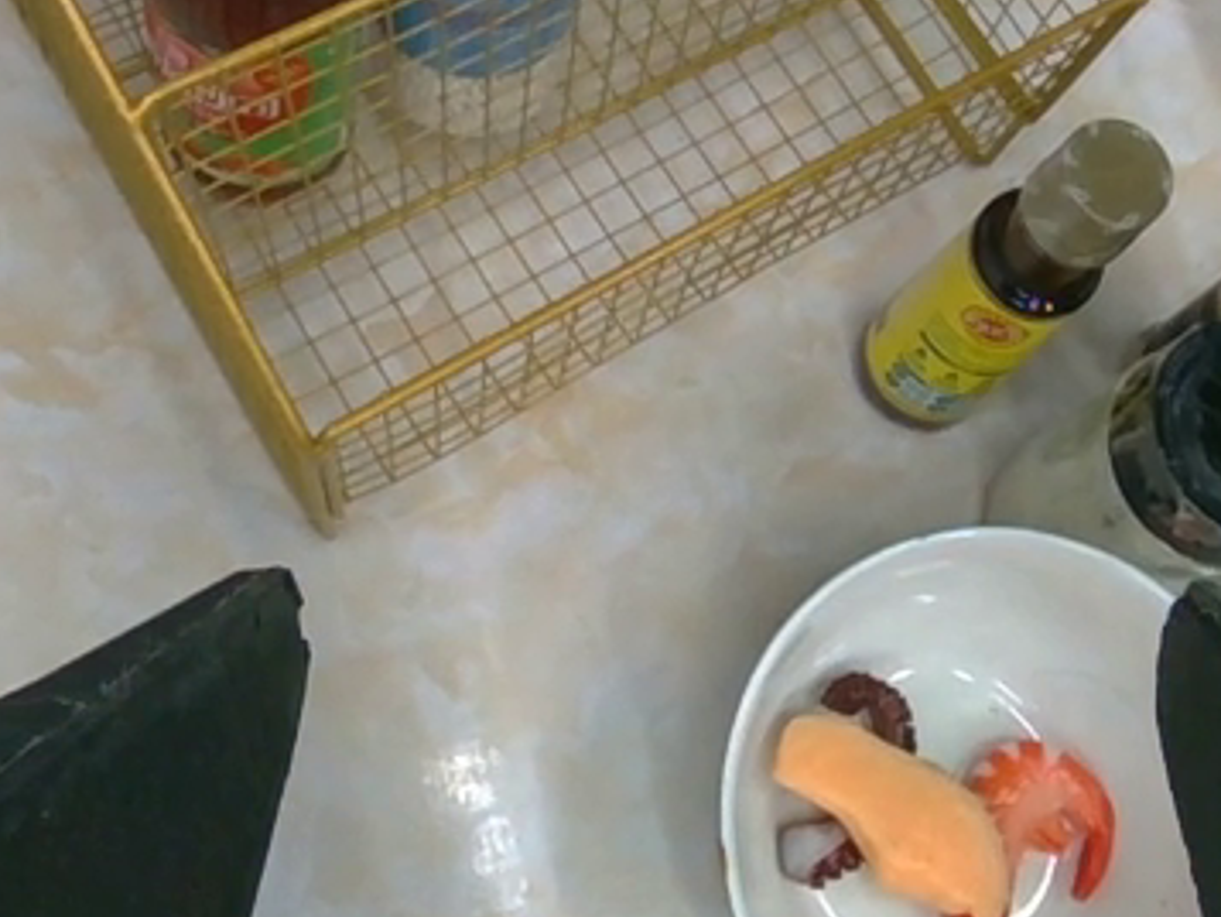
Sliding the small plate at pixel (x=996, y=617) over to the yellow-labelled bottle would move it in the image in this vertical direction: up.
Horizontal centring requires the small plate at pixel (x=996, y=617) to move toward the left.
